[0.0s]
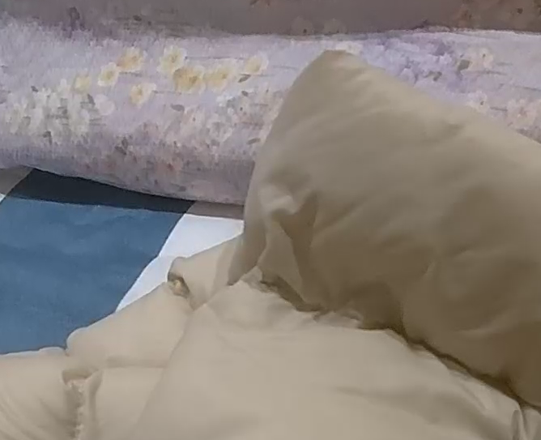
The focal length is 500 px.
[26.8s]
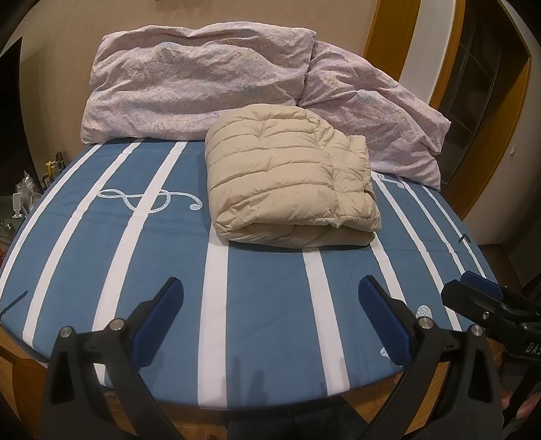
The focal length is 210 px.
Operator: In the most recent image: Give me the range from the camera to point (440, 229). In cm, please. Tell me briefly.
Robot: 44.2cm.
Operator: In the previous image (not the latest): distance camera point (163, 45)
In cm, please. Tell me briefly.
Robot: Roughly 19.4cm.
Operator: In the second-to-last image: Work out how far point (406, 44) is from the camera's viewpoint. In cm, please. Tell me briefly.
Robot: Approximately 17.0cm.
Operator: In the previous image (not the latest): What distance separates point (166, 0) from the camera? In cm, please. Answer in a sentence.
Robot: It's about 18.5cm away.
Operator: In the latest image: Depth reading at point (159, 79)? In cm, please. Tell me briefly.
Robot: 40.9cm.
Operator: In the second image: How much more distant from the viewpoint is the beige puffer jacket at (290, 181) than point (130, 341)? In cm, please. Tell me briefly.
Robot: Roughly 22.8cm.
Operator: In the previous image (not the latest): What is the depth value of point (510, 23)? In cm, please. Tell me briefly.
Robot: 15.8cm, roughly.
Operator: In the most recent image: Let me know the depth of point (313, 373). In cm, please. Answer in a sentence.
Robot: That's 18.3cm.
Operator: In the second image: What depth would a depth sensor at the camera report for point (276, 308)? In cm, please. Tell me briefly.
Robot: Roughly 23.6cm from the viewpoint.
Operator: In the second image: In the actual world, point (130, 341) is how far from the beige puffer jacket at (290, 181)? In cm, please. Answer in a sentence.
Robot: It comes to 25.7cm.
